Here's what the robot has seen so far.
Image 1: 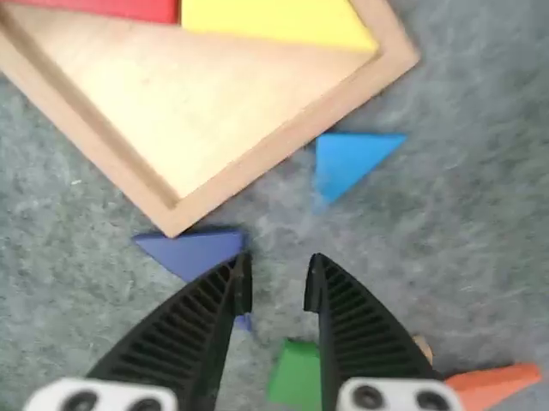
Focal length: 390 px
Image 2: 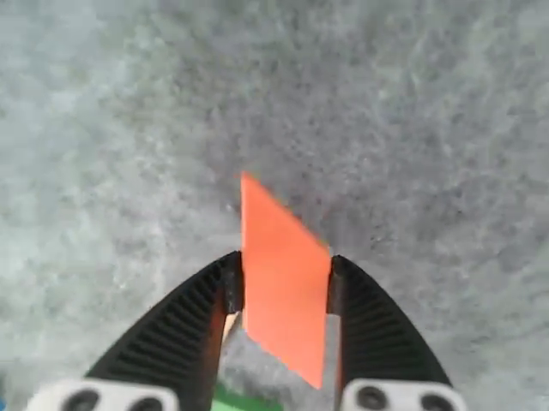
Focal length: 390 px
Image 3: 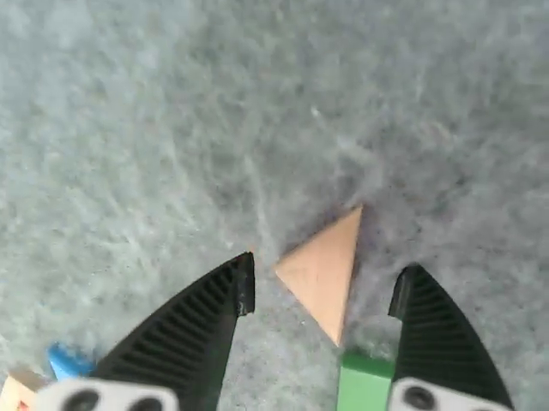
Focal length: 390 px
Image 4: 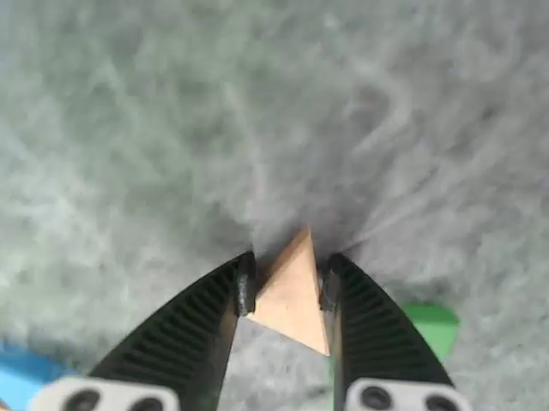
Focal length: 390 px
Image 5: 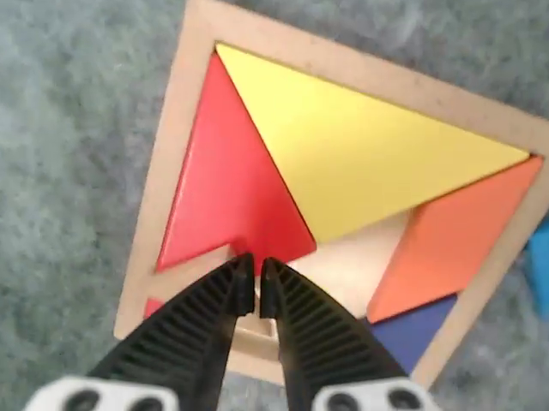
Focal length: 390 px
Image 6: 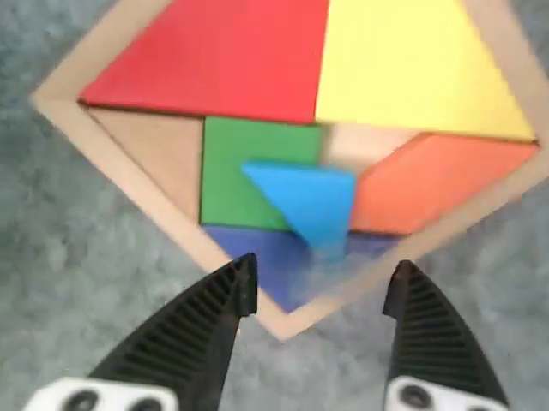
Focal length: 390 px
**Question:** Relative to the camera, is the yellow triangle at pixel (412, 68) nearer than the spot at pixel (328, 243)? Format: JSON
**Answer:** {"result": true}

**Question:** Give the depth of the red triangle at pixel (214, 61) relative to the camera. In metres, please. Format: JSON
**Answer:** {"result_m": 0.114}

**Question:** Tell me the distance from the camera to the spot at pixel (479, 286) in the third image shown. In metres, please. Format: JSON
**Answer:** {"result_m": 0.120}

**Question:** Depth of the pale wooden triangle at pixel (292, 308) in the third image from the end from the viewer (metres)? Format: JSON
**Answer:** {"result_m": 0.117}

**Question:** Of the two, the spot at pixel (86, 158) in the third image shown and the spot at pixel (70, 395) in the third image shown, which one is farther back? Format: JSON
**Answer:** {"result": "spot at pixel (86, 158) in the third image shown"}

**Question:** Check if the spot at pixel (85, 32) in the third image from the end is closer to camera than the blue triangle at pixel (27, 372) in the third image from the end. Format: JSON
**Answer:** {"result": true}

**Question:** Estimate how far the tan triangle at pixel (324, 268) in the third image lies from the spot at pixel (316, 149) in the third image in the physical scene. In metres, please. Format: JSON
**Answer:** {"result_m": 0.038}

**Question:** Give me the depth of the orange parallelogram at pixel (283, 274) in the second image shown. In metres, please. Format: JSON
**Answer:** {"result_m": 0.118}

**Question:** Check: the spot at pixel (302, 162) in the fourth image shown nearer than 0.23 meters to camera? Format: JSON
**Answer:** {"result": true}

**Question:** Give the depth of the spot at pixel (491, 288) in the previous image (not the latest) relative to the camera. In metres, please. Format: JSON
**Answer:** {"result_m": 0.133}

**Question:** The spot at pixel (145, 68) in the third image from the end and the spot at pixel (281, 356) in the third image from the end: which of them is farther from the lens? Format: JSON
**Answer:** {"result": "spot at pixel (281, 356) in the third image from the end"}

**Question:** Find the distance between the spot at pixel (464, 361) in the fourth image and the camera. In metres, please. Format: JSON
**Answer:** {"result_m": 0.146}

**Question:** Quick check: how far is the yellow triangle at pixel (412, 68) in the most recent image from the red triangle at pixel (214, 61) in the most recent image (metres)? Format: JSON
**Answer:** {"result_m": 0.058}

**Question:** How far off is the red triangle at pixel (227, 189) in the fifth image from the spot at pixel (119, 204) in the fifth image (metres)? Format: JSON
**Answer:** {"result_m": 0.042}

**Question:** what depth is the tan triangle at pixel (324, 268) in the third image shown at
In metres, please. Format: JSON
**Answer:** {"result_m": 0.126}

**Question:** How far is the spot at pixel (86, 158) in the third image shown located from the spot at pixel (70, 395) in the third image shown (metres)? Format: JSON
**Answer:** {"result_m": 0.094}

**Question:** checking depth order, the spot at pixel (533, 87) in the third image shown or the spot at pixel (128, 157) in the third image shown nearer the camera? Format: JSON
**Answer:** {"result": "spot at pixel (533, 87) in the third image shown"}

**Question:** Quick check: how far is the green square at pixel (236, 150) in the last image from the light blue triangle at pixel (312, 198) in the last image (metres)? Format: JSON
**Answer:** {"result_m": 0.030}

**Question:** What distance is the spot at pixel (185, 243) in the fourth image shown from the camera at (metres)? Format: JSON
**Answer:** {"result_m": 0.113}

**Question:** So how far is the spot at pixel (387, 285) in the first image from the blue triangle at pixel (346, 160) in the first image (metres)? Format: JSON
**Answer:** {"result_m": 0.074}

